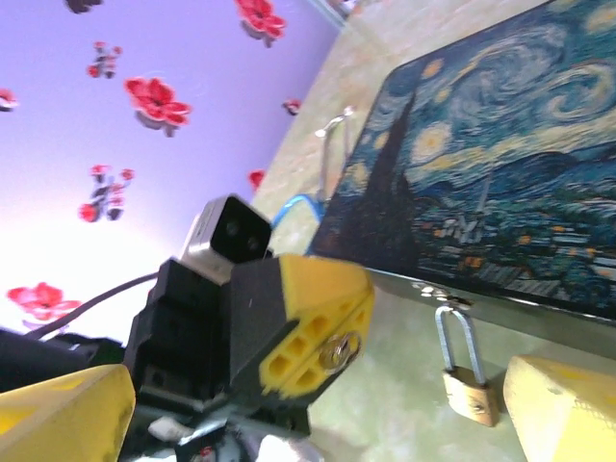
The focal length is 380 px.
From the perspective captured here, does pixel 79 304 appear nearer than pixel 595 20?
No

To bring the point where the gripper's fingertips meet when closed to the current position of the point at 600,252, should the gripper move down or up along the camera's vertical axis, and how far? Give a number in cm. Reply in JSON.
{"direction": "up", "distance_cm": 2.9}

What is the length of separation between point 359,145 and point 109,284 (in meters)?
0.572

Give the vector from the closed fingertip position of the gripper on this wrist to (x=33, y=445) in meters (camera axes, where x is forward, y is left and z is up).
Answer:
(-0.030, 0.049, 0.000)

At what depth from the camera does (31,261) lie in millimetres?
617

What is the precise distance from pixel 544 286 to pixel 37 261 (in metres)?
0.727

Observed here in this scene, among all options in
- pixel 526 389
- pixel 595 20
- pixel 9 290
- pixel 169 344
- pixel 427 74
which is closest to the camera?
pixel 526 389

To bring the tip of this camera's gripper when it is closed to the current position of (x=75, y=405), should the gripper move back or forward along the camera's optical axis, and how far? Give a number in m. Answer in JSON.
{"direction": "back", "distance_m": 0.020}

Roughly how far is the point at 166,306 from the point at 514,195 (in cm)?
17.0

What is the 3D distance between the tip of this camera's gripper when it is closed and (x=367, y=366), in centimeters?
23.6

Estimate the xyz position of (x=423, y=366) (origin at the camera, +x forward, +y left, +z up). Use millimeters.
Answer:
(270, -82, -97)

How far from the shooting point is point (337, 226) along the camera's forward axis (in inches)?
11.08

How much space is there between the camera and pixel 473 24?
1.335ft

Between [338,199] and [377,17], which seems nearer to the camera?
[338,199]

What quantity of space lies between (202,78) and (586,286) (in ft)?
2.389

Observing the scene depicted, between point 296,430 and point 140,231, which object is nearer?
point 296,430

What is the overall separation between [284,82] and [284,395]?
0.739m

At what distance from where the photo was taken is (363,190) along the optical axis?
0.908 feet

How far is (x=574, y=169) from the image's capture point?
158 mm

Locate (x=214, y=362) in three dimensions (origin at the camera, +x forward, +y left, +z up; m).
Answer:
(0.171, 0.044, -0.060)

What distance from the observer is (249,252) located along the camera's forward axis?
236 mm

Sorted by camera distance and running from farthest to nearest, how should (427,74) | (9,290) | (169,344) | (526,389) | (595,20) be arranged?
(9,290) > (427,74) > (595,20) > (169,344) > (526,389)

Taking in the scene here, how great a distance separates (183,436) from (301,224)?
0.348m

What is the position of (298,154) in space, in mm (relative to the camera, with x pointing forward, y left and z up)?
(630, 20, 129)

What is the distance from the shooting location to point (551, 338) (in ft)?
0.670

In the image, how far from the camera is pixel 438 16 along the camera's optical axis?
47.2 cm

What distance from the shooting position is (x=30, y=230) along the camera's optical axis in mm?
612
